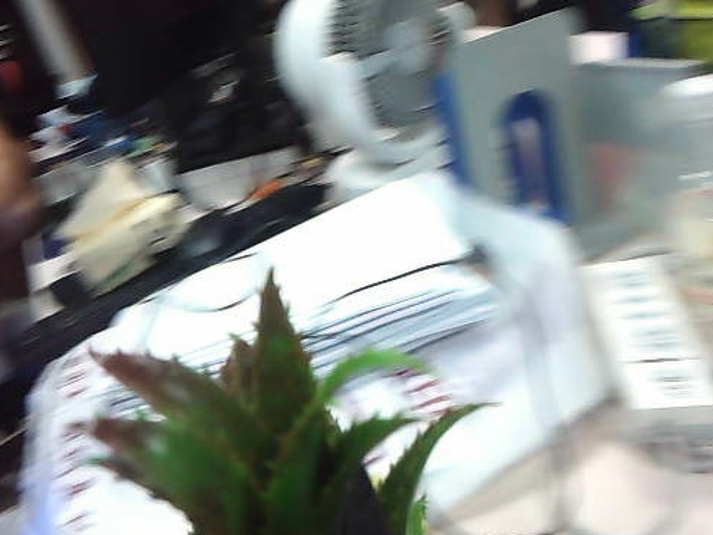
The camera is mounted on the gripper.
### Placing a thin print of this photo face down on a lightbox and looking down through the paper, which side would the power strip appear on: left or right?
Left.

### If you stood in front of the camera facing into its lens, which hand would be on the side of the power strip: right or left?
Left.

